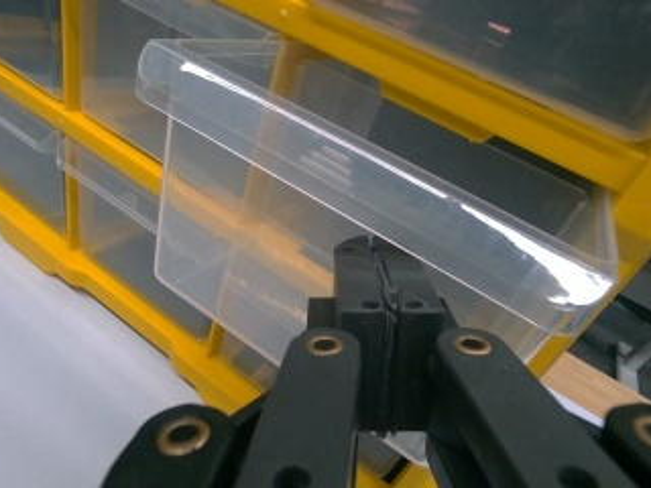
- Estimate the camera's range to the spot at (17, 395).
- 23.0 centimetres.
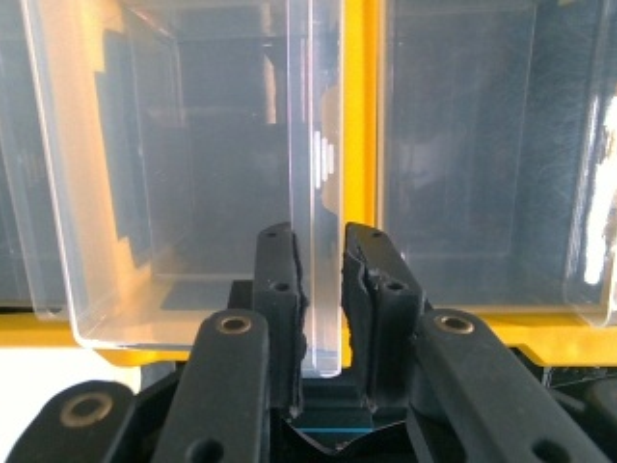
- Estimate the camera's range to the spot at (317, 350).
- 9.8 centimetres.
